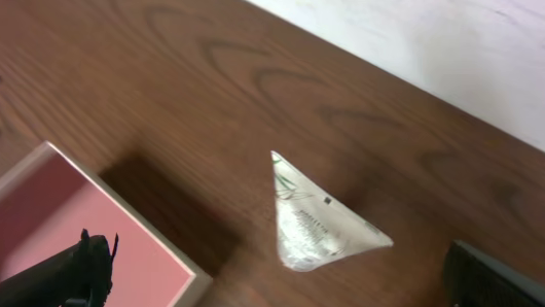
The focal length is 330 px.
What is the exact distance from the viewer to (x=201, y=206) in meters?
0.381

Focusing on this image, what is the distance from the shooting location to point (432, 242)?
1.199 feet

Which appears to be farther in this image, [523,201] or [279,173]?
[523,201]

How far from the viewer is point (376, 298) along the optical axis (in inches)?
13.54

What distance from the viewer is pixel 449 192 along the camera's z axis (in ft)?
1.269

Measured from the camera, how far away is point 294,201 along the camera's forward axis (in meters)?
0.203

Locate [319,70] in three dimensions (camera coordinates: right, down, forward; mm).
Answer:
(64, -113, 453)

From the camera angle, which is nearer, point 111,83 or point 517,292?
point 517,292

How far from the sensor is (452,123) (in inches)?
16.59

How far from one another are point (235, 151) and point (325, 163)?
0.357 ft

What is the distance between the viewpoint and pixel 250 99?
43.5 cm

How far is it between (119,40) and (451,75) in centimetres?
44.6

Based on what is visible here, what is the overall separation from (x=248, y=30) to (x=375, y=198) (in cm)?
29.3

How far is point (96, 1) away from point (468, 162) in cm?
57.3

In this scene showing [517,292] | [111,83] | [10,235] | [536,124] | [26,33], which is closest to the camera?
[517,292]

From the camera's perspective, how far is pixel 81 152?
15.99 inches

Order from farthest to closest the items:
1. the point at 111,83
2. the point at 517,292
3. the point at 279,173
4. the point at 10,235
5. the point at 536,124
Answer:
the point at 111,83 → the point at 536,124 → the point at 10,235 → the point at 279,173 → the point at 517,292

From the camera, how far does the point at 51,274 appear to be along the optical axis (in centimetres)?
7.5

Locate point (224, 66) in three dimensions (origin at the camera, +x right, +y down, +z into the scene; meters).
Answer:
(-0.065, -0.119, 0.455)

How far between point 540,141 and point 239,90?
377mm

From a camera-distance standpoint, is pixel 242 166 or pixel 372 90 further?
pixel 372 90

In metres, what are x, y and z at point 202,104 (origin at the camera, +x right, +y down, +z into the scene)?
(-0.091, -0.064, 0.432)

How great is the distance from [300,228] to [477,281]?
0.144 meters
